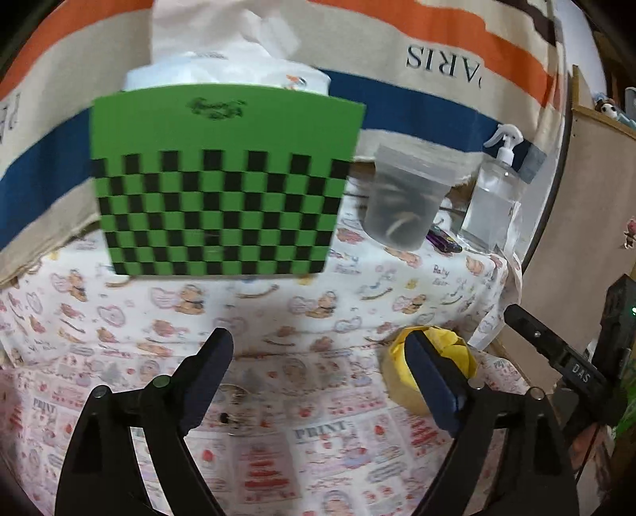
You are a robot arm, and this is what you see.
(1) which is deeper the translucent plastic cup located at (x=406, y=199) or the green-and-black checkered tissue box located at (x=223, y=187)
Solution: The translucent plastic cup
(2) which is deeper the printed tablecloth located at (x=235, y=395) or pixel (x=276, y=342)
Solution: Pixel (x=276, y=342)
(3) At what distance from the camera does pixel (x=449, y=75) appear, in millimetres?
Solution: 194 millimetres
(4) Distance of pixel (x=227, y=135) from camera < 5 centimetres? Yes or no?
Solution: No
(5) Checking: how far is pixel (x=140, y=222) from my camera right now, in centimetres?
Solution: 12.9 centimetres
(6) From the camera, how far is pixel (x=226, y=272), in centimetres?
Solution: 17.4 centimetres
